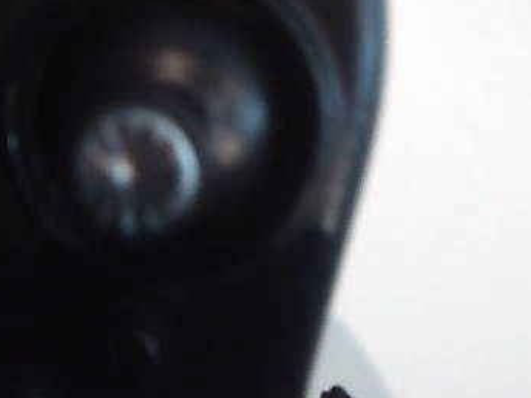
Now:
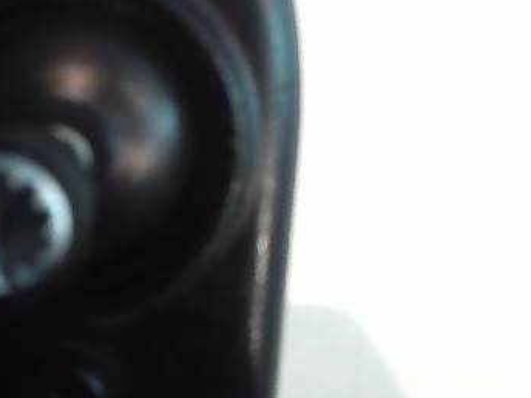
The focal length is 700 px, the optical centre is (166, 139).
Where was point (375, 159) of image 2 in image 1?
[436, 154]
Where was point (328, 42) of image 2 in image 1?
[401, 38]
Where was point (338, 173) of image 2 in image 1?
[399, 165]
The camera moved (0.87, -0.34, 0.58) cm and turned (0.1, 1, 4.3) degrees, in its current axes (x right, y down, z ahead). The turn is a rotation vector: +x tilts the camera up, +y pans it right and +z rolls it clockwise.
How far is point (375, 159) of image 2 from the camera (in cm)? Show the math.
Same point in image 1: (436, 154)
Lens distortion: small
Without the rotation = (436, 154) rotated by (-0.1, -1, -4.3) degrees = (422, 135)
Shift in x = 422 - 375 = 47 px
Pixels from centre = 422 - 166 = 256 px
Depth = (focal length * move right - pixels from centre * move ahead) / shift = (700 * 0.87 - 256 * 0.58) / 47 = (609 - 148.48) / 47 = 460.52 / 47 = 9.8 cm
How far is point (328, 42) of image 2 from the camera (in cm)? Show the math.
Same point in image 1: (401, 38)
Lens distortion: small
Without the rotation = (401, 38) rotated by (-0.1, -1, -4.3) degrees = (379, 23)
Shift in x = 379 - 328 = 51 px
Pixels from centre = 379 - 166 = 213 px
Depth = (focal length * move right - pixels from centre * move ahead) / shift = (700 * 0.87 - 213 * 0.58) / 51 = (609 - 123.54) / 51 = 485.46 / 51 = 9.5 cm
